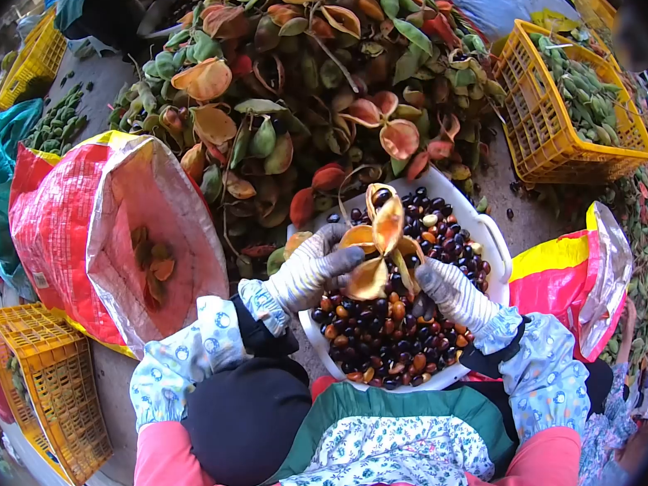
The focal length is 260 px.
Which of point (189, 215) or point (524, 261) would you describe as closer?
point (189, 215)

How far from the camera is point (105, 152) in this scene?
374 mm

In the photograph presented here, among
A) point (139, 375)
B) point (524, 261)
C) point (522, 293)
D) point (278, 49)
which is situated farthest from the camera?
point (524, 261)

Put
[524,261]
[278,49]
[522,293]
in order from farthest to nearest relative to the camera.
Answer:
[524,261]
[522,293]
[278,49]

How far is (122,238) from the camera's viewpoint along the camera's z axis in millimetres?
364

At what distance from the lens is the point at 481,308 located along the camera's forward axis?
0.26 m

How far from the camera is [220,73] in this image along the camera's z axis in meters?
0.31

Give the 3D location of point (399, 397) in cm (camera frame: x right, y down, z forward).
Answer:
(11.6, 23.3, 32.3)

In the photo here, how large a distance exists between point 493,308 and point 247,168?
446mm

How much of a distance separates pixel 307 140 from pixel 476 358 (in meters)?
0.49

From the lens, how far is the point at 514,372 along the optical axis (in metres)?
0.21

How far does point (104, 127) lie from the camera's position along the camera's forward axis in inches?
20.49

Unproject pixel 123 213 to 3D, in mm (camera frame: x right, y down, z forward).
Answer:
(-363, -55, 357)

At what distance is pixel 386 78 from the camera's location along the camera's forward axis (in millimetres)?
433

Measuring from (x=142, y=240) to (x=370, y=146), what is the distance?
1.801ft

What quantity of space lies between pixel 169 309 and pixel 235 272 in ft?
0.65

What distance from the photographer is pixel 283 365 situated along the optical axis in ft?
1.01

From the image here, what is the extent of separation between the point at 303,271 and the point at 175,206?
10.64 inches

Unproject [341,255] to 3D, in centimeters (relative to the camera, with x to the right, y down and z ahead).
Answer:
(1.8, 1.3, 27.1)

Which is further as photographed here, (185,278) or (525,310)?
(185,278)

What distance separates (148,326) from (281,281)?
11.00 inches

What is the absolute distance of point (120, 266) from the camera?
33.8 cm
